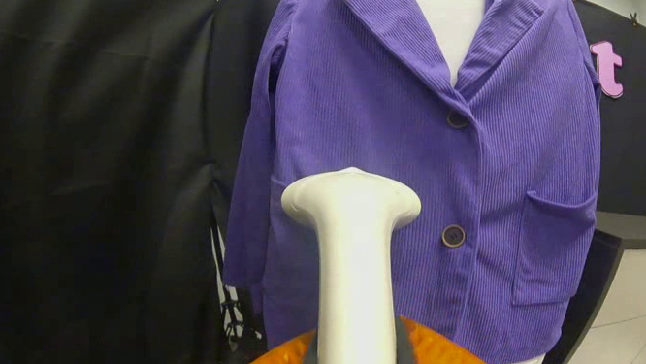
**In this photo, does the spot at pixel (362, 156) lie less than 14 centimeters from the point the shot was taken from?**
No

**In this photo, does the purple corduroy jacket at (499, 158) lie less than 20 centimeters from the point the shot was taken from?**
No

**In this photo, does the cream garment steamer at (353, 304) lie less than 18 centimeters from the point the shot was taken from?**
Yes

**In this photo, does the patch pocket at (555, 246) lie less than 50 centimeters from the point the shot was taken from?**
Yes

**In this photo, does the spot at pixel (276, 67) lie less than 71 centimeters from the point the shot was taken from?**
Yes

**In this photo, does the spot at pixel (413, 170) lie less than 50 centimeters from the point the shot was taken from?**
Yes

